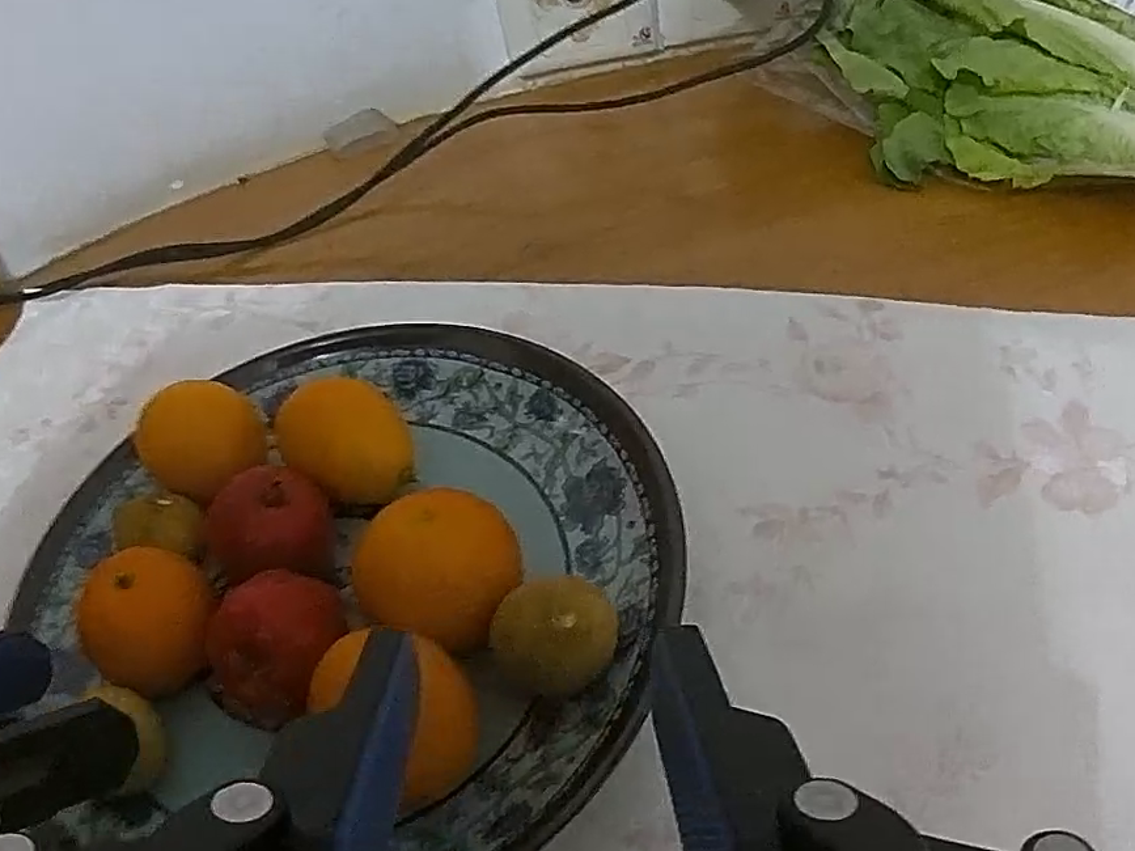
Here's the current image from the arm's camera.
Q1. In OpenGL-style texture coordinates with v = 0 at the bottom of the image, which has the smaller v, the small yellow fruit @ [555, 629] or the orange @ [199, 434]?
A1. The small yellow fruit

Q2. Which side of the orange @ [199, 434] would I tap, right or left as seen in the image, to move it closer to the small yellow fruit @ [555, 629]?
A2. Left

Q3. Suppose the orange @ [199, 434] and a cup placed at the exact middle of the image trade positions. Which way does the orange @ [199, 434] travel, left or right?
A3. Right

